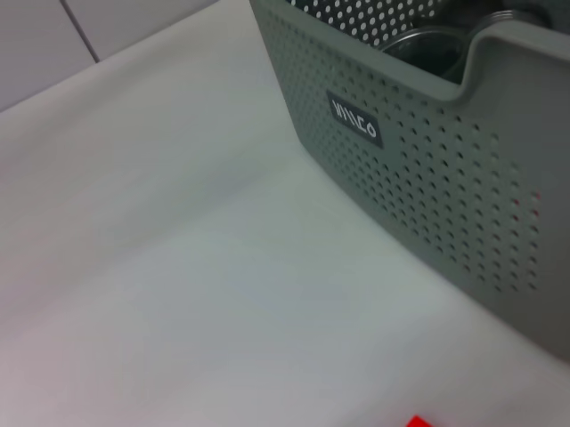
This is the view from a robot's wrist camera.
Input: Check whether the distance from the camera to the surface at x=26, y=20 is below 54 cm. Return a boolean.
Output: False
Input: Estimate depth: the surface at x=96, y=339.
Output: 39.5 cm
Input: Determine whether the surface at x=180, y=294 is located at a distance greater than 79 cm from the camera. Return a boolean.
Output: False
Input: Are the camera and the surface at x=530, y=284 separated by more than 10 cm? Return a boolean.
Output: True
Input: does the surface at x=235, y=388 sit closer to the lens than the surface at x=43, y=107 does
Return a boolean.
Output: True
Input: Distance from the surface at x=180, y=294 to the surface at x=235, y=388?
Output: 9.6 cm
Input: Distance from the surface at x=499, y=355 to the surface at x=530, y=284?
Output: 6.0 cm
